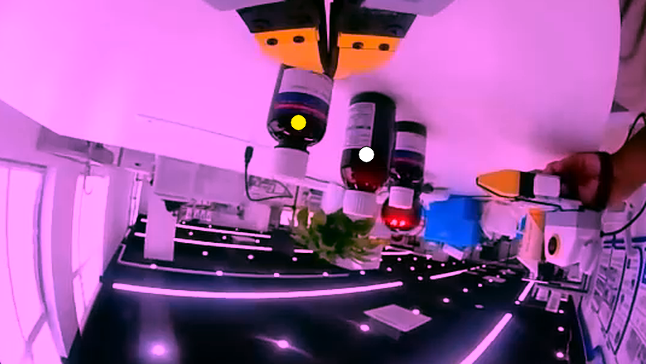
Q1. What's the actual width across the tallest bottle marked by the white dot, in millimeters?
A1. Close to 46 millimeters.

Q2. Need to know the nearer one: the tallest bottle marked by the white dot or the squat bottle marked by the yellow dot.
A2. Looks like the squat bottle.

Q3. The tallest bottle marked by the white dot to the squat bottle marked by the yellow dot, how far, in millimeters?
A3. 75 millimeters or so.

